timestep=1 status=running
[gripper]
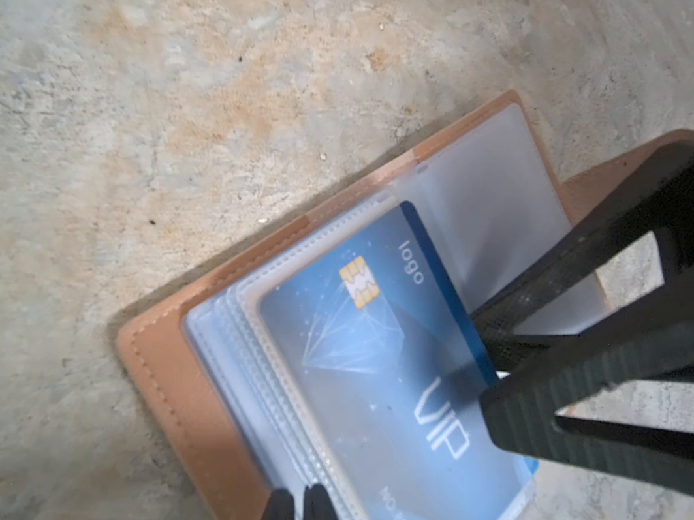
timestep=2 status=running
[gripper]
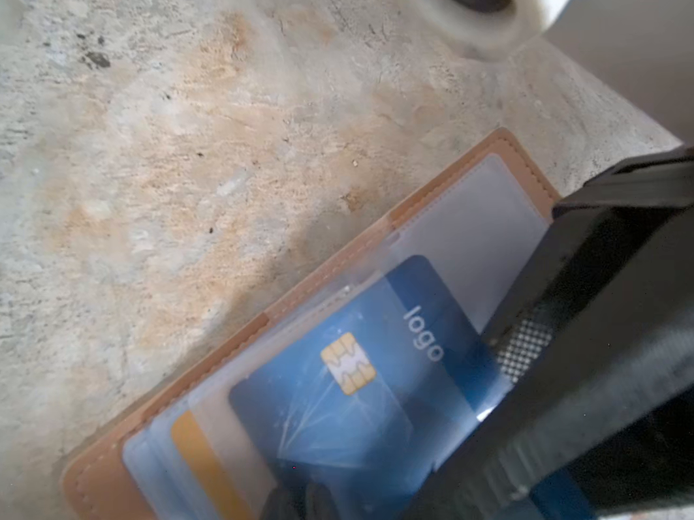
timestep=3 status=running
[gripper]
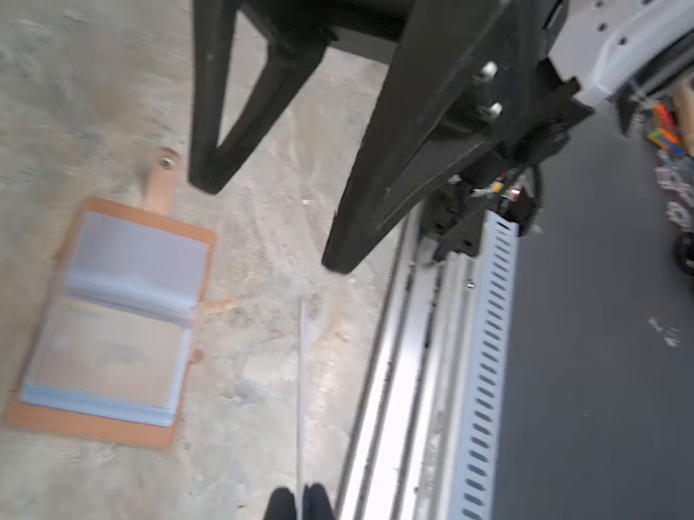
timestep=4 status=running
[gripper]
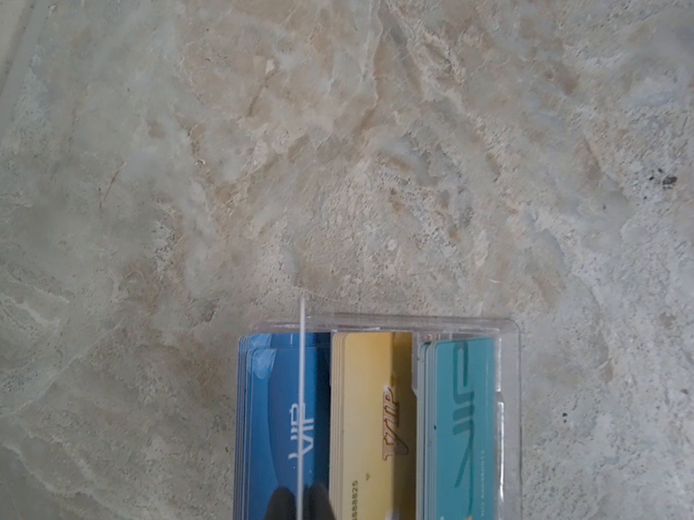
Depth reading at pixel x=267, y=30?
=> Around 26 cm.
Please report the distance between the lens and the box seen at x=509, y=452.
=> Around 22 cm.
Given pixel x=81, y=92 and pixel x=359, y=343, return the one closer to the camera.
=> Pixel x=359, y=343.
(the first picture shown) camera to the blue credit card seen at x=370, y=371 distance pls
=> Around 11 cm.
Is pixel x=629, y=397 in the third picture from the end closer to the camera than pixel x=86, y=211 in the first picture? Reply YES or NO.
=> YES.
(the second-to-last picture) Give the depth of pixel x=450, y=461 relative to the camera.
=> Around 38 cm.
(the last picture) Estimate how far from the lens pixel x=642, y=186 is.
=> Around 23 cm.
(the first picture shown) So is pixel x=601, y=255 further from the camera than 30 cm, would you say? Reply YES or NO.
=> NO.
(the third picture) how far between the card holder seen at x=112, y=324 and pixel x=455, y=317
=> Around 31 cm.
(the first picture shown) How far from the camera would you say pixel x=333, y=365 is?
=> Around 10 cm.
